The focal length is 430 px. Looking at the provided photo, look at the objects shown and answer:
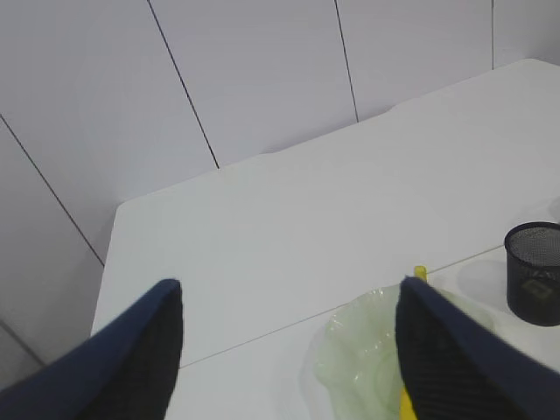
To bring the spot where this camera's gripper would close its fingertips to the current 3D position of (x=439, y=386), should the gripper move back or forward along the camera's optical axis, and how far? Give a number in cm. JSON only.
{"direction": "back", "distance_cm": 2.9}

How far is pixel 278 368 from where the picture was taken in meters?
0.605

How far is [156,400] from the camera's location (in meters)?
0.099

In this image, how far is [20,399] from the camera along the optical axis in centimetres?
6.6

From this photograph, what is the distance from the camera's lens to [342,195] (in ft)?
2.978

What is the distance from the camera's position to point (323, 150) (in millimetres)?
1093

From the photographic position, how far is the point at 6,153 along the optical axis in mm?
1002

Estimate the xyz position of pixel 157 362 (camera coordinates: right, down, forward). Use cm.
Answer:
(-2.8, 3.8, 9.8)

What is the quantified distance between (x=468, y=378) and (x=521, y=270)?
517mm

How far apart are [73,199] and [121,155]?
0.173 m

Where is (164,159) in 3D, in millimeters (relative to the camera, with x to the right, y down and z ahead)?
(-298, -93, 1108)

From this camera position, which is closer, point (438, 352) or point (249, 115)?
point (438, 352)

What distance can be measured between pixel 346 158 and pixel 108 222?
652mm

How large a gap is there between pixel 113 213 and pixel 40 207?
0.169 metres

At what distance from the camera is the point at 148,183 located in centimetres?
113.1

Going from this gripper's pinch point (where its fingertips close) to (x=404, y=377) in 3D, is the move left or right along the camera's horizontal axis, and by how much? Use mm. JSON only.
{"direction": "right", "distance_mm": 30}

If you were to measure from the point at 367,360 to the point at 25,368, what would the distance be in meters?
1.145

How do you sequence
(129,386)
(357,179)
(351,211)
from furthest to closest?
1. (357,179)
2. (351,211)
3. (129,386)

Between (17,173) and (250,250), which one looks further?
(17,173)

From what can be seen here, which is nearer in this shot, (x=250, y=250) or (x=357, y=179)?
(x=250, y=250)

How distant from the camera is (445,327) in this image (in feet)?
0.294

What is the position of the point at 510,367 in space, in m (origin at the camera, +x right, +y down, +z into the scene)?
(0.040, 0.030, 0.076)

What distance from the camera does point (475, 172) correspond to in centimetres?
85.2

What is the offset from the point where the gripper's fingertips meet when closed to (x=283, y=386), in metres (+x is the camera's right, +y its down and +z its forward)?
(0.002, 0.223, 0.459)

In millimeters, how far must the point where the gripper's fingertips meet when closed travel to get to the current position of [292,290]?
613

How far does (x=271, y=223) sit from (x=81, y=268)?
63.5 centimetres

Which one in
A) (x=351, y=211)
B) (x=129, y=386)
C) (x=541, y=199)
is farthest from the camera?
(x=351, y=211)
